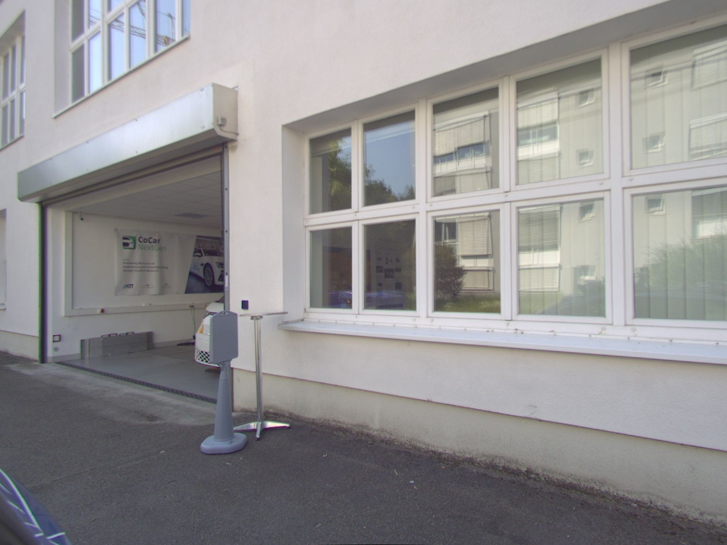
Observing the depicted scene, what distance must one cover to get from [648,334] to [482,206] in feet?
5.03

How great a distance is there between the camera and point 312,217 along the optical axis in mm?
5073

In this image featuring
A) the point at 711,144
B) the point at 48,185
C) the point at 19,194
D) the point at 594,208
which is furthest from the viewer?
the point at 19,194

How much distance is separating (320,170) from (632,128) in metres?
3.35

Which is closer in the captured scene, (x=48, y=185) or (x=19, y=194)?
(x=48, y=185)

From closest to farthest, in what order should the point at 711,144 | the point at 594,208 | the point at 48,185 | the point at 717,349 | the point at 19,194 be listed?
the point at 717,349 < the point at 711,144 < the point at 594,208 < the point at 48,185 < the point at 19,194

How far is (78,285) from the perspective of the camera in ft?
32.4

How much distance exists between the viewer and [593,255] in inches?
139

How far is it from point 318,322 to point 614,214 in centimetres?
302

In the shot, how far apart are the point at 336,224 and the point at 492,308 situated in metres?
1.91

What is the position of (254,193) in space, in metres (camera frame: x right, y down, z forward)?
(-1.22, -0.87, 5.14)

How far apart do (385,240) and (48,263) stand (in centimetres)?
702

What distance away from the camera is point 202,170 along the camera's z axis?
6496 mm

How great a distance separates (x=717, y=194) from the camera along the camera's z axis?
122 inches

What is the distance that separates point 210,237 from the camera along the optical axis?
12358 millimetres

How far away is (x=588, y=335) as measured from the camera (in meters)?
3.24

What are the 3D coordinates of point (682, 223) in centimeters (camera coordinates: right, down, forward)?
(229, -34, 318)

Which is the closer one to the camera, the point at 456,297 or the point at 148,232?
the point at 456,297

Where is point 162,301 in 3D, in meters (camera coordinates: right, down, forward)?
(-4.90, 0.70, 11.28)

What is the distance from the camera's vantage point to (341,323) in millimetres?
4698

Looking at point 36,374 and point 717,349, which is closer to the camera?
point 717,349

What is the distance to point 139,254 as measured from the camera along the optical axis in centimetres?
1086

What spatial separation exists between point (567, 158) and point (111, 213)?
9.39 m
